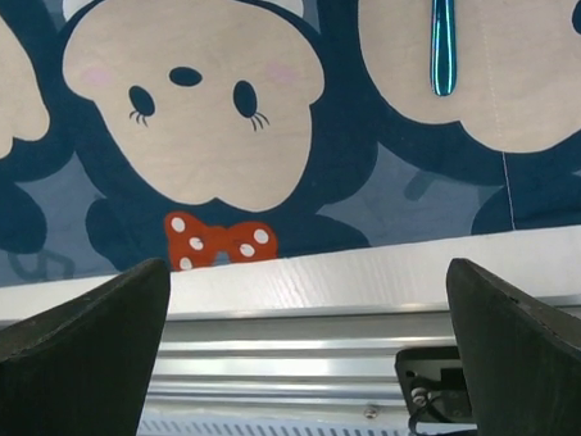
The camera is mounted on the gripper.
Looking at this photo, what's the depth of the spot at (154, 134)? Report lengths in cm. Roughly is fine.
Roughly 28cm.
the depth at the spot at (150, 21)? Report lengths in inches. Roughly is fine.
Somewhere near 9in.
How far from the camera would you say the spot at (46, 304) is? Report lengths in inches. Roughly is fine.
Roughly 16in.
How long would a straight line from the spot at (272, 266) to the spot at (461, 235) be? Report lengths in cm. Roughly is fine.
About 12cm.
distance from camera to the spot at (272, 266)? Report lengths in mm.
Close to 322mm.
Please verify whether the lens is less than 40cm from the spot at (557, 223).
Yes
